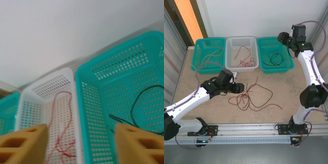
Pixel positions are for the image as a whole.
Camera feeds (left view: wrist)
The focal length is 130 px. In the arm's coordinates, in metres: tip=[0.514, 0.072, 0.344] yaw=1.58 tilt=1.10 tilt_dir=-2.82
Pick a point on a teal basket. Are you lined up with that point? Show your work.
Teal basket: at (89, 99)
Going straight down, the gripper lands at: (151, 152)
Offset right in the picture ≈ -0.129 m
Offset up in the picture ≈ 0.144 m
Picture right, in the arm's axes = (cos(yaw), sin(yaw)) = (cos(1.58), sin(1.58)) = (-0.009, 1.000)
Picture up, in the arm's axes = (-sin(yaw), cos(yaw)) = (-1.000, -0.009)
Move = offset right * picture right + offset up * picture up = -0.129 * (-0.009, 1.000) + 0.144 * (-1.000, -0.009) = (-0.143, -0.130) m
Goal = tip + move = (0.514, 0.072) + (-0.143, -0.130) = (0.371, -0.058) m
Distance to move = sqrt((-0.143)^2 + (-0.130)^2) = 0.193 m
Lined up (within 0.02 m)? 0.193 >= 0.02, so no
